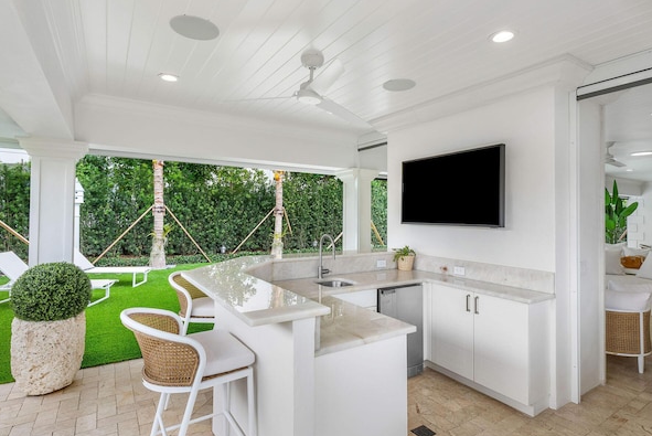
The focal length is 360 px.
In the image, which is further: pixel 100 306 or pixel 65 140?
pixel 100 306

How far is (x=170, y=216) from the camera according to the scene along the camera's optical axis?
29.2 feet

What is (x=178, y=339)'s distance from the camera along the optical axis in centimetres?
151

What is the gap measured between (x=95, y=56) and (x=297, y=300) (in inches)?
97.7

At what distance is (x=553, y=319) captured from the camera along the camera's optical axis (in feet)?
8.73

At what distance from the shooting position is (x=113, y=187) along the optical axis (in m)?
8.52

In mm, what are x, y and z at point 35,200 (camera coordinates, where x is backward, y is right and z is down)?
(-3580, -2828, -172)

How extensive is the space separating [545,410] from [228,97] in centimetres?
383

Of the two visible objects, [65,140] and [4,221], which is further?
[4,221]

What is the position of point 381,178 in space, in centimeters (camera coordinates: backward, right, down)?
(-696, 108, -77)

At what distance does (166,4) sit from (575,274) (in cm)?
330

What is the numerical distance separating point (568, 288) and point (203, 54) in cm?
328

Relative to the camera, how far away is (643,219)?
10109 millimetres

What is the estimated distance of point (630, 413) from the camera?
2.53 m

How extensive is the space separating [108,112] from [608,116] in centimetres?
540

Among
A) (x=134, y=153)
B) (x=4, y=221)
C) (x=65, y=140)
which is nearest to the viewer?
(x=65, y=140)

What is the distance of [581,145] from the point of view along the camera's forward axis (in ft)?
8.94

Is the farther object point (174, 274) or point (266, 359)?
point (174, 274)

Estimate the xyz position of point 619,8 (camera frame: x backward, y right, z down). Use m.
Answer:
(-1.88, 1.57, -1.12)

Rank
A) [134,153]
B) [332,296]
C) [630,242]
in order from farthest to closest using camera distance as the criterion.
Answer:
[630,242], [134,153], [332,296]

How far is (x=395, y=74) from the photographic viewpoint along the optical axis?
2912 millimetres

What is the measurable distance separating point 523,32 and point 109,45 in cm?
272

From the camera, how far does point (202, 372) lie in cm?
154
